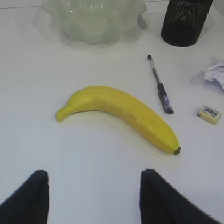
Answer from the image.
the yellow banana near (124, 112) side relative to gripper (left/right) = right
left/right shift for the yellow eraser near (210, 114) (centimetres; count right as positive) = 19
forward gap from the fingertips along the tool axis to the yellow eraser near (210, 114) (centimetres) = 30
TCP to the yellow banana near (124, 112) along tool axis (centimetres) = 28
